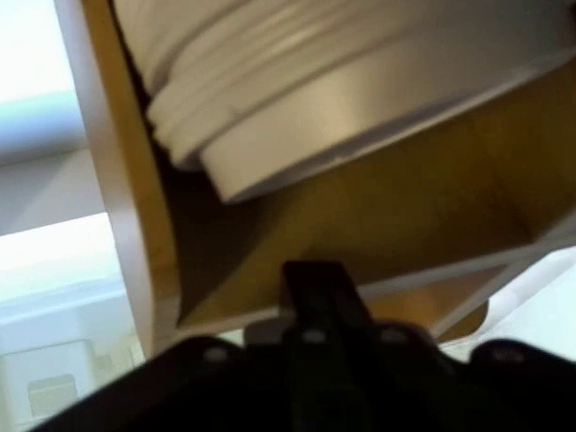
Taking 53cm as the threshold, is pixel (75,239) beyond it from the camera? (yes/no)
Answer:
Yes.
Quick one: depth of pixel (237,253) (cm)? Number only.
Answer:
18.7
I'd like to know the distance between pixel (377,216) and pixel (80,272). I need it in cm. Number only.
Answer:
88.0
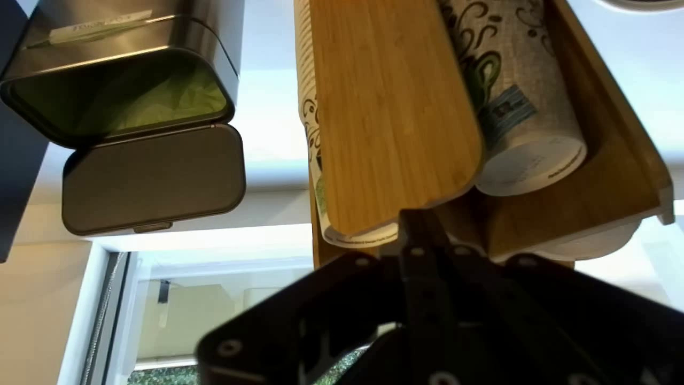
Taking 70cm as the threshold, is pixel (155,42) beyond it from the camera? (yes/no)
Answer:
No.
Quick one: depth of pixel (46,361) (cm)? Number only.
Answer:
80.6
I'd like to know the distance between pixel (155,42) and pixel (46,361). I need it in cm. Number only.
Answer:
77.1
